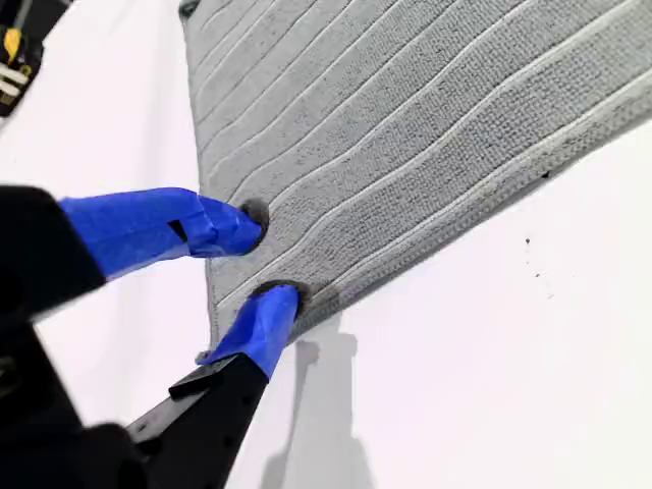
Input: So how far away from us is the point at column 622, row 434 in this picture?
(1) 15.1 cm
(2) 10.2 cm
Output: (2) 10.2 cm
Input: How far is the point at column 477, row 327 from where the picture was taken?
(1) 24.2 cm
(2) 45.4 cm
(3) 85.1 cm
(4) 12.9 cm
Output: (4) 12.9 cm
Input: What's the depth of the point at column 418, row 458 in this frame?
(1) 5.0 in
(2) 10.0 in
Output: (1) 5.0 in
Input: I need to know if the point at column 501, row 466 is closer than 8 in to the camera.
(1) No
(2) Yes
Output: (2) Yes
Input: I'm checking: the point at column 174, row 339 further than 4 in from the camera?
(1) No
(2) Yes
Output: (2) Yes
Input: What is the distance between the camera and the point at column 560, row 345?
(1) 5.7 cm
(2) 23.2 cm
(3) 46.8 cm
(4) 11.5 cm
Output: (4) 11.5 cm
